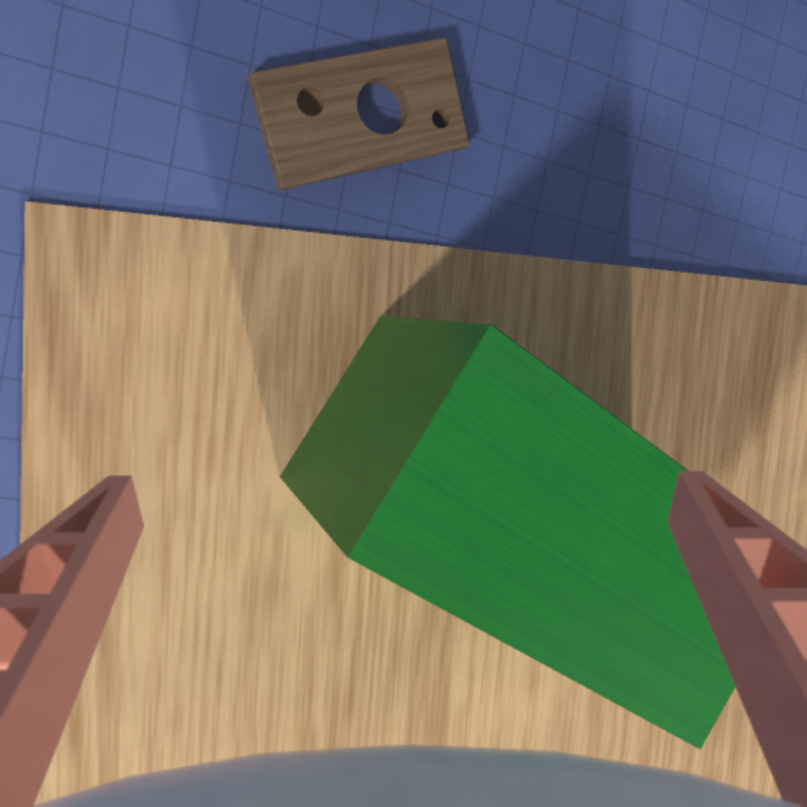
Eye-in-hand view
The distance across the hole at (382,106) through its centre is 19 millimeters.
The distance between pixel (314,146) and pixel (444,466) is 130 millimeters.
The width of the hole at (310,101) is 10 millimeters.
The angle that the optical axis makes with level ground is 69°.
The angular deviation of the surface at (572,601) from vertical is 90°.
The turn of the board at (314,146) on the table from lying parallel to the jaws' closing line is 14°.
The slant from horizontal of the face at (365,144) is 0°.
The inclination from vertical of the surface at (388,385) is 0°.
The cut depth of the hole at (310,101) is 7 millimeters.
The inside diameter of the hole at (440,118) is 7 millimeters.
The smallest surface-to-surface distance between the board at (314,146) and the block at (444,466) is 53 millimeters.
